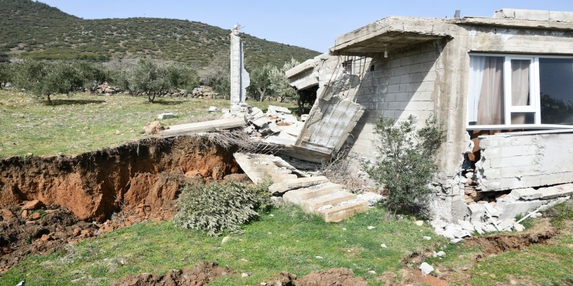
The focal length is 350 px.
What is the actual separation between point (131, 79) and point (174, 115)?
952 cm

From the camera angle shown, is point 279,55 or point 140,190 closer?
point 140,190

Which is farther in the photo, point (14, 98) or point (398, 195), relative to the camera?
point (14, 98)

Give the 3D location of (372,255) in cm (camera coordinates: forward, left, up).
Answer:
(595, -146, -193)

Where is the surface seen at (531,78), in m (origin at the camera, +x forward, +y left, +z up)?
(7.48, -5.24, 1.38)

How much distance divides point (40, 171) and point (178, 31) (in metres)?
52.2

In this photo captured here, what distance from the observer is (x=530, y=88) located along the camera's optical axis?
7492 millimetres

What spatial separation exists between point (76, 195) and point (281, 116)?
23.1 ft

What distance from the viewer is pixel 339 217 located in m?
7.58

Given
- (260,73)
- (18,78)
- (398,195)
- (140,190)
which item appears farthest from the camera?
(260,73)

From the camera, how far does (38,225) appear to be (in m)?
6.57

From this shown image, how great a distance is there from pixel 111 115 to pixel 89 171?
6.46 m

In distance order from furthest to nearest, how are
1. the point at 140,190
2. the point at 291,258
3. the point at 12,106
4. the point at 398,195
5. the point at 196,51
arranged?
the point at 196,51 → the point at 12,106 → the point at 140,190 → the point at 398,195 → the point at 291,258

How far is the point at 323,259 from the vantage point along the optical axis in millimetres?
5762

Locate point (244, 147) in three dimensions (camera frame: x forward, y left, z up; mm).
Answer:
(10102, 1215, -122)

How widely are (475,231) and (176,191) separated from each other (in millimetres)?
6746

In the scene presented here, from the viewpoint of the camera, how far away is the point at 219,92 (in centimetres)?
3097

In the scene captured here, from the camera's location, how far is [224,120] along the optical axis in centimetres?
1049

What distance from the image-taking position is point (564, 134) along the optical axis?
7500mm

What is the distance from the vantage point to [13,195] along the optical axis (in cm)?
700

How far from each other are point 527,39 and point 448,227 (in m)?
4.23

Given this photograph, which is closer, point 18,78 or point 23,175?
point 23,175

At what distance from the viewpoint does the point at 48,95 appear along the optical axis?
17234mm
